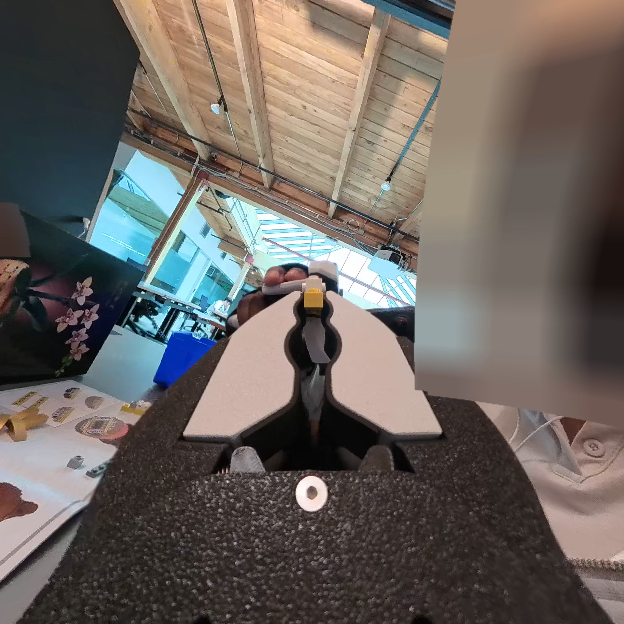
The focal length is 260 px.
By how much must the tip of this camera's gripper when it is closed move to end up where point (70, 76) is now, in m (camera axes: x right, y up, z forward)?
(-0.362, 0.344, 0.248)

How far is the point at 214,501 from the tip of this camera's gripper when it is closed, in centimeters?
10.7

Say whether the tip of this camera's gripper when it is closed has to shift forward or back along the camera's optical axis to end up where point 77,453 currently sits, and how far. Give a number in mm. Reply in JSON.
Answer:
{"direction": "forward", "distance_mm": 107}

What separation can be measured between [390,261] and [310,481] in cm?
424.7

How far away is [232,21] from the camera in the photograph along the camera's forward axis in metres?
2.287

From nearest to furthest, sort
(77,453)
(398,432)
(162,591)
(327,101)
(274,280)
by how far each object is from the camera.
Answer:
(162,591) < (398,432) < (274,280) < (77,453) < (327,101)

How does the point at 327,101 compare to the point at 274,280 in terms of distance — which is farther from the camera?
the point at 327,101

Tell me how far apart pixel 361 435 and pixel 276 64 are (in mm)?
3809

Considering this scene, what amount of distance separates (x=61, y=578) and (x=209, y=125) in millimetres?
5348

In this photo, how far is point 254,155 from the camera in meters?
4.354

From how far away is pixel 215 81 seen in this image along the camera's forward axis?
334.2 centimetres

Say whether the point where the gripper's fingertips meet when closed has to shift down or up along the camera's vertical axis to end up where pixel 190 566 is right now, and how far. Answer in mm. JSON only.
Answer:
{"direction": "down", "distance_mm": 49}

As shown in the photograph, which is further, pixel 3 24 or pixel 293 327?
pixel 3 24

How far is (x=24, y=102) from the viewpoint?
13.38 inches

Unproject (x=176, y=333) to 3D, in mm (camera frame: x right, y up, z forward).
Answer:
(-282, -45, 543)

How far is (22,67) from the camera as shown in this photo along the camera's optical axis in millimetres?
332

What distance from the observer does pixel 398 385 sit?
0.249 feet

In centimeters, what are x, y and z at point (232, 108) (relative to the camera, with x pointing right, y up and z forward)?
(-110.5, 281.9, 362.5)

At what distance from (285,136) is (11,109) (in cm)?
405.4

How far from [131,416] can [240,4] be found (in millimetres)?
3361

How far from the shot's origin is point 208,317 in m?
4.636

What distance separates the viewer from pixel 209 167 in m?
4.534

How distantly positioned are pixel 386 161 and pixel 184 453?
3927 millimetres

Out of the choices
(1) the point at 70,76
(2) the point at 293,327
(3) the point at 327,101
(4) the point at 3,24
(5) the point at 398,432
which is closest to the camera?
(5) the point at 398,432

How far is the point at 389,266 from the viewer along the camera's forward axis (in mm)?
4163

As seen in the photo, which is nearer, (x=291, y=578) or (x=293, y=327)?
(x=291, y=578)

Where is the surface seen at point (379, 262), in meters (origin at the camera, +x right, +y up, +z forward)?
(1.067, 0.788, 4.162)
